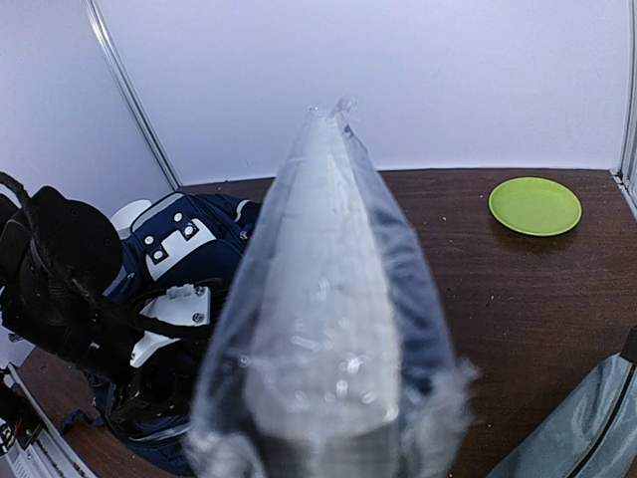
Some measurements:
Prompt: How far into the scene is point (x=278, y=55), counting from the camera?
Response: 62.8 cm.

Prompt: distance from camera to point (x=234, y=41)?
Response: 63.7 cm.

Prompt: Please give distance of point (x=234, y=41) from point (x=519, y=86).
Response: 58.4 cm.

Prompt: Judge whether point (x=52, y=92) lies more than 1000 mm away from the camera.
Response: No.

